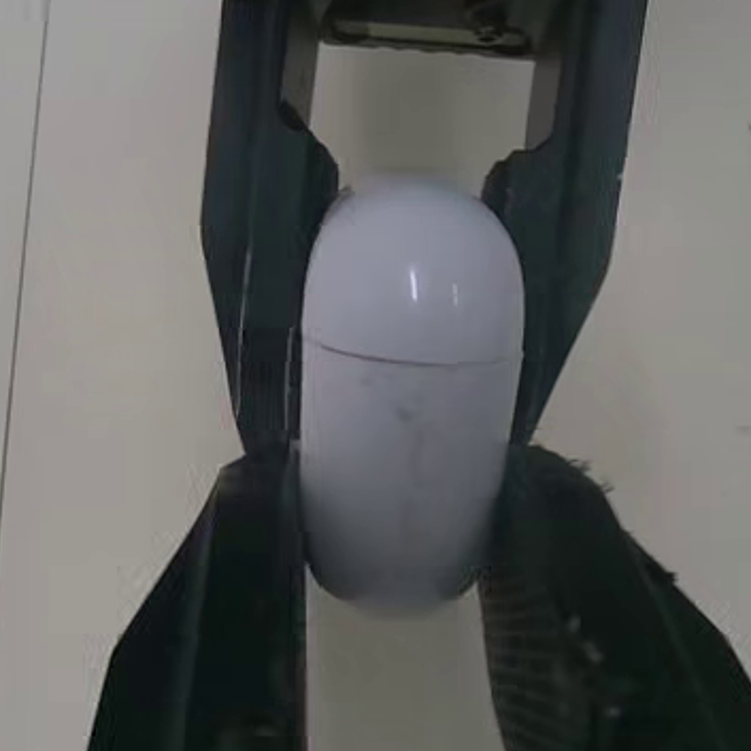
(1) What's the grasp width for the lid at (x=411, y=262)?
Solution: 2.0cm
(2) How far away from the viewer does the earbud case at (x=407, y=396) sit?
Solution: 7.5cm
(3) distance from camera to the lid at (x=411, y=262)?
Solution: 7.5cm
